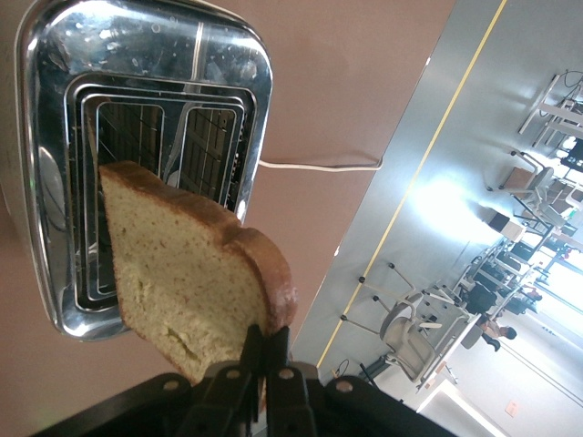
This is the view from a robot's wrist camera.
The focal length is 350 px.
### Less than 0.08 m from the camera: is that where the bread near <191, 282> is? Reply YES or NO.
NO

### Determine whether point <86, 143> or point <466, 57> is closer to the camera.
point <86, 143>

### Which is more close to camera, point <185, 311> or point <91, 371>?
point <185, 311>

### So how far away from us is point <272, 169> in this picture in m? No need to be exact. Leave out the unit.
0.57

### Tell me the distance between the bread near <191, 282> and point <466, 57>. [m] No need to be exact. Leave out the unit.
2.94

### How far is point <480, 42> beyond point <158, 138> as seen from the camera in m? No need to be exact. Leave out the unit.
2.30

